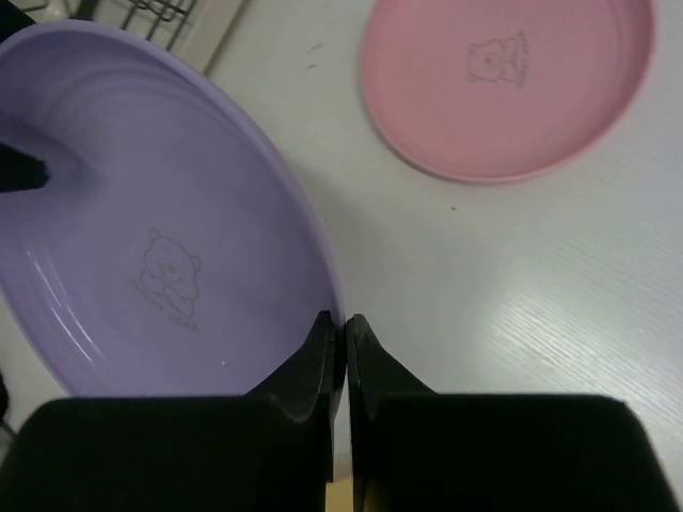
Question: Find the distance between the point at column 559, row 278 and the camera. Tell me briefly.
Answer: Depth: 11.6 inches.

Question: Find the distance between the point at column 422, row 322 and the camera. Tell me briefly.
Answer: Depth: 12.6 inches.

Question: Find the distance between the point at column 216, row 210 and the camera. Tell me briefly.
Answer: Depth: 6.4 inches.

